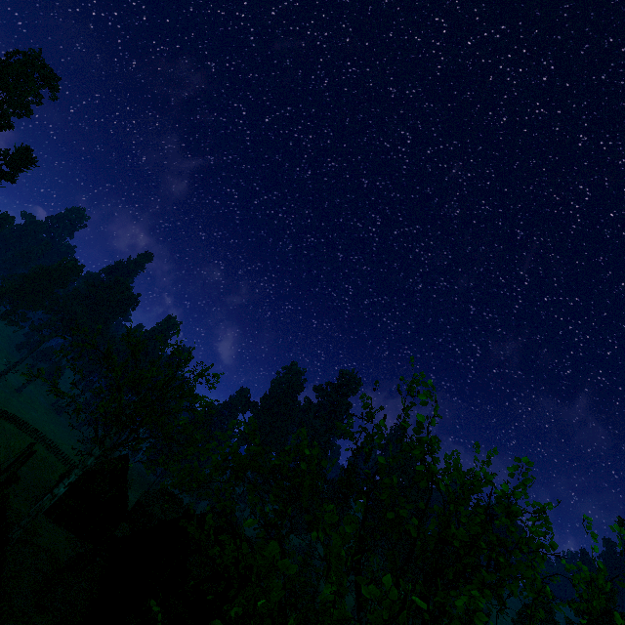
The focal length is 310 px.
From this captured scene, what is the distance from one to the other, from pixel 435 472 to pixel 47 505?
26.2 m

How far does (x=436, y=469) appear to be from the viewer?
19.1 ft

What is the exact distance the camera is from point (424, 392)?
18.8 feet

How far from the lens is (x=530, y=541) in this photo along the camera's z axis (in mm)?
5488

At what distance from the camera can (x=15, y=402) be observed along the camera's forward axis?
221 ft

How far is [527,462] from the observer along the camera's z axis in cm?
675

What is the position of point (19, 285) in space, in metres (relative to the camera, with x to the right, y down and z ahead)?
(-66.09, -6.05, 70.38)

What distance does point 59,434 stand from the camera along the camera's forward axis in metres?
70.8

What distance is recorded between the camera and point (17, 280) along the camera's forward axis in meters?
78.8

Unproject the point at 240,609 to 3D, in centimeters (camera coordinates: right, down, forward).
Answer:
(-63, 263, 276)

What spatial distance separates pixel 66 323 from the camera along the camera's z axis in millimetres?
77750

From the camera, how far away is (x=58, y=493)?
2073cm

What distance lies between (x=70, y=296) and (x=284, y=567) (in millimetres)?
96611

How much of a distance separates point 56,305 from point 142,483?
160 ft

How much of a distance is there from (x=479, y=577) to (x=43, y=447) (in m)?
65.4

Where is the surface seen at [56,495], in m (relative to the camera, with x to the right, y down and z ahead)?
(-16.96, 12.11, 20.67)

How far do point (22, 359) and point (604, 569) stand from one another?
9832cm
